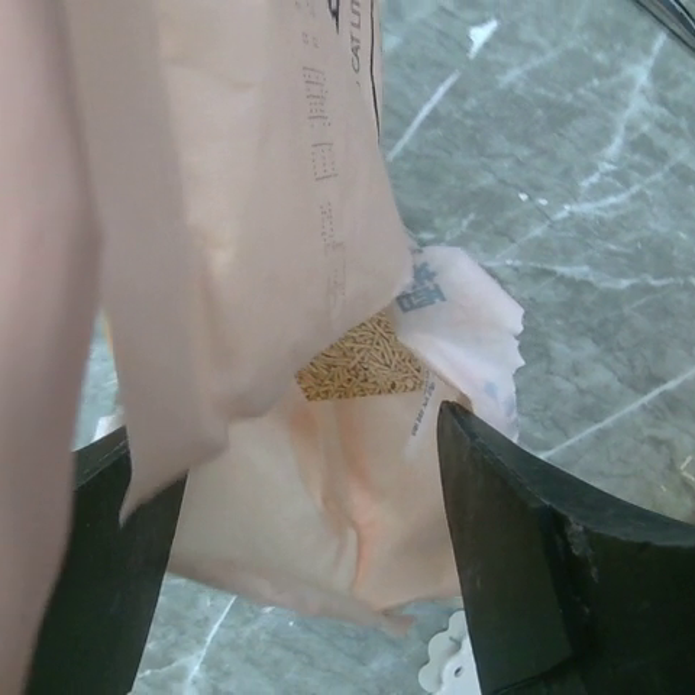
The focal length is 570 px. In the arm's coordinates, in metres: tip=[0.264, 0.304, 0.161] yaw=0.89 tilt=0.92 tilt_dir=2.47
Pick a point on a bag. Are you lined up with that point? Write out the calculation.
Bag: at (255, 232)
Where the gripper would land if lowered vertically: (332, 391)
Error right in the picture ≈ -0.006 m
Error up in the picture ≈ 0.035 m
Picture right, in the arm's axes = (cos(yaw), sin(yaw)) = (cos(0.89), sin(0.89)) = (0.629, 0.777)
Picture up, in the arm's axes = (-sin(yaw), cos(yaw)) = (-0.777, 0.629)
Move = error right × picture right + error up × picture up = -0.006 × (0.629, 0.777) + 0.035 × (-0.777, 0.629) = (-0.031, 0.017) m
Target = tip + move = (0.264, 0.304) + (-0.031, 0.017) = (0.233, 0.321) m
Length of the move = √((-0.031)² + 0.017²) = 0.035 m
Lined up (within 0.02 m)? 0.035 ≥ 0.02, so no
